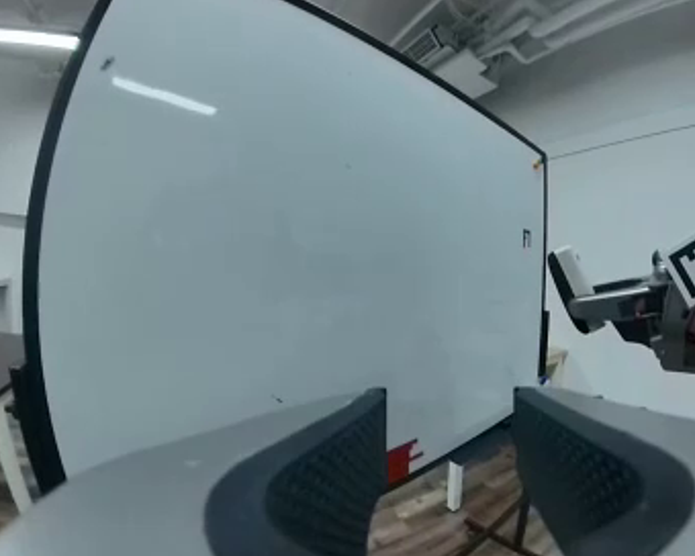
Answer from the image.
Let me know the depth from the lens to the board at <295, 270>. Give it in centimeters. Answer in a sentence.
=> The distance between the lens and the board at <295, 270> is 48.3 centimetres.
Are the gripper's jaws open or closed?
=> The gripper's jaws are open, with a gap between them.
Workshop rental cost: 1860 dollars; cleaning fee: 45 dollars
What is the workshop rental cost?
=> 1860 dollars
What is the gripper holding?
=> Nothing
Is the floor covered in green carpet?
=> No, the floor that can be seen has a wood-plank look.
